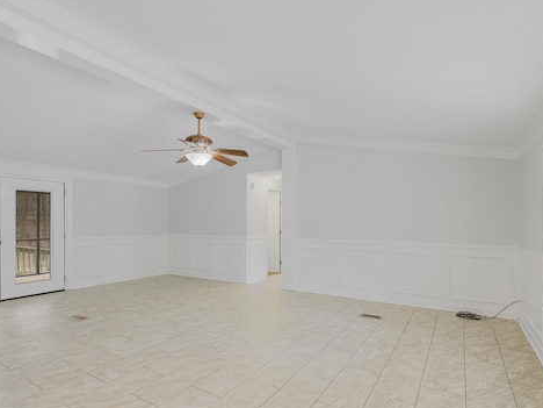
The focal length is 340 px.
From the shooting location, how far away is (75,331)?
396 centimetres

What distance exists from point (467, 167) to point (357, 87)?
2581 millimetres

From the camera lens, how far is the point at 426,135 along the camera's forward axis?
14.8 feet

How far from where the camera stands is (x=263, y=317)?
4457mm

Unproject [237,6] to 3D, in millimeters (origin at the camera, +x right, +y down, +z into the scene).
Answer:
(-207, -1234, 2179)

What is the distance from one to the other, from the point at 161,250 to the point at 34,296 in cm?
274

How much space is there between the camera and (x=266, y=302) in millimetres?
5277

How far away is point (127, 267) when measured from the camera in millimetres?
7317

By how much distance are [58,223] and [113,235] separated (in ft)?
3.52

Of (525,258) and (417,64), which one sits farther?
(525,258)

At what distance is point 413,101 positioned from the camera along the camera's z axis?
10.9 feet

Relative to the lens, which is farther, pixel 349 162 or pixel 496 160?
pixel 349 162

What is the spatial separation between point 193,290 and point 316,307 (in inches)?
99.0

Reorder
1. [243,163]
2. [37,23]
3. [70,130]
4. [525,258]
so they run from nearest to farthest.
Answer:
[37,23] → [525,258] → [70,130] → [243,163]

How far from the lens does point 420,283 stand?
4.98 m

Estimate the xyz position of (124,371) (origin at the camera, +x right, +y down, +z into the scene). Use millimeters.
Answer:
(-1251, 1439, 2913)

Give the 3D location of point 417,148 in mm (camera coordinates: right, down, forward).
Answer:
(2232, -843, 5035)

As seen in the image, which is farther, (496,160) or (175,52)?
(496,160)

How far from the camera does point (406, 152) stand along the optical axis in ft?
16.9

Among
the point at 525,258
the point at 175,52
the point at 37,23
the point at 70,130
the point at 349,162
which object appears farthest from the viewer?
the point at 349,162

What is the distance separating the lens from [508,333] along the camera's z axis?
3.71 m

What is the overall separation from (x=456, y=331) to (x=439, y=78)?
287 centimetres

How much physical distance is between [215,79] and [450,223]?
3.81 m
